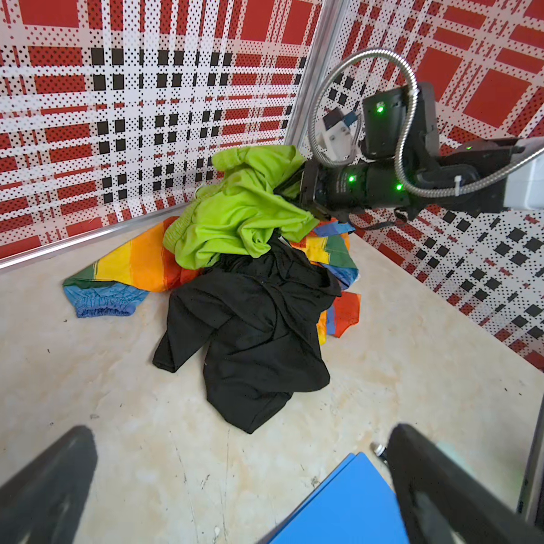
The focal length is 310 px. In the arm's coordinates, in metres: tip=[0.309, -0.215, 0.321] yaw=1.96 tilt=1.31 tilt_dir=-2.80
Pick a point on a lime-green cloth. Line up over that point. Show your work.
Lime-green cloth: pixel (235, 212)
Going straight down, the gripper lands: below the image
Gap right in the image: about 0.030 m
Gap up in the image: about 0.374 m
Image right, in the arm's axes = (cos(yaw), sin(yaw)) = (cos(1.96), sin(1.96)) = (-0.379, 0.925)
Image up, in the arm's axes = (-sin(yaw), cos(yaw)) = (-0.925, -0.379)
Move = gap right * image right + gap up * image up = 0.030 * (-0.379, 0.925) + 0.374 * (-0.925, -0.379) = (-0.357, -0.114) m
Goal = tip + move = (0.309, -0.215) + (-0.357, -0.114) = (-0.048, -0.329) m
Distance to move = sqrt((-0.357)^2 + (-0.114)^2) = 0.375 m
Lined up to begin with (within 0.02 m)? 0.375 >= 0.02, so no
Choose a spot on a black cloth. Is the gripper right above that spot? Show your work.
Black cloth: pixel (254, 304)
Going straight down, the gripper lands: below the image
Gap right in the image: about 0.067 m
Gap up in the image: about 0.256 m
Image right, in the arm's axes = (cos(yaw), sin(yaw)) = (cos(1.96), sin(1.96)) = (-0.379, 0.925)
Image up, in the arm's axes = (-sin(yaw), cos(yaw)) = (-0.925, -0.379)
Move = gap right * image right + gap up * image up = 0.067 * (-0.379, 0.925) + 0.256 * (-0.925, -0.379) = (-0.262, -0.035) m
Goal = tip + move = (0.309, -0.215) + (-0.262, -0.035) = (0.047, -0.250) m
Distance to move = sqrt((-0.262)^2 + (-0.035)^2) = 0.264 m
Lined up (within 0.02 m)? 0.264 >= 0.02, so no
